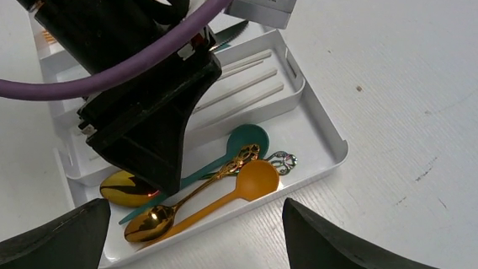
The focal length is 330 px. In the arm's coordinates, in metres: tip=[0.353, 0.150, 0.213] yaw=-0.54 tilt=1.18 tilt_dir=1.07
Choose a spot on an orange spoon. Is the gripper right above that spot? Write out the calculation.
Orange spoon: at (257, 179)
Spot straight below the gripper: (222, 242)
Gap right in the image ~ 0.037 m
Gap up in the image ~ 0.062 m
Image right, in the arm's axes = (cos(yaw), sin(yaw)) = (cos(-0.54), sin(-0.54)) = (0.858, -0.514)
Image up, in the arm's axes = (-sin(yaw), cos(yaw)) = (0.514, 0.858)
Move = gap right * image right + gap up * image up = 0.037 * (0.858, -0.514) + 0.062 * (0.514, 0.858) = (0.064, 0.034) m
New position = tip + move = (0.353, 0.150) + (0.064, 0.034) = (0.417, 0.184) m
Length of the move = sqrt(0.064**2 + 0.034**2) = 0.072 m
Lined up (within 0.02 m)? 0.072 >= 0.02, so no
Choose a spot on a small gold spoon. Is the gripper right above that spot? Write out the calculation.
Small gold spoon: at (151, 224)
Spot straight below the gripper: (222, 242)
Gap right in the image ~ -0.069 m
Gap up in the image ~ 0.017 m
Image right, in the arm's axes = (cos(yaw), sin(yaw)) = (cos(-0.54), sin(-0.54)) = (0.858, -0.514)
Image up, in the arm's axes = (-sin(yaw), cos(yaw)) = (0.514, 0.858)
Move = gap right * image right + gap up * image up = -0.069 * (0.858, -0.514) + 0.017 * (0.514, 0.858) = (-0.050, 0.050) m
New position = tip + move = (0.353, 0.150) + (-0.050, 0.050) = (0.303, 0.200) m
Length of the move = sqrt((-0.050)**2 + 0.050**2) = 0.071 m
Lined up (within 0.02 m)? 0.071 >= 0.02, so no
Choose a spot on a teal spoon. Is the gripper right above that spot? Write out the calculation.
Teal spoon: at (248, 134)
Spot straight below the gripper: (222, 242)
Gap right in the image ~ 0.029 m
Gap up in the image ~ 0.111 m
Image right, in the arm's axes = (cos(yaw), sin(yaw)) = (cos(-0.54), sin(-0.54)) = (0.858, -0.514)
Image up, in the arm's axes = (-sin(yaw), cos(yaw)) = (0.514, 0.858)
Move = gap right * image right + gap up * image up = 0.029 * (0.858, -0.514) + 0.111 * (0.514, 0.858) = (0.082, 0.080) m
New position = tip + move = (0.353, 0.150) + (0.082, 0.080) = (0.435, 0.230) m
Length of the move = sqrt(0.082**2 + 0.080**2) = 0.115 m
Lined up (within 0.02 m)? 0.115 >= 0.02, so no
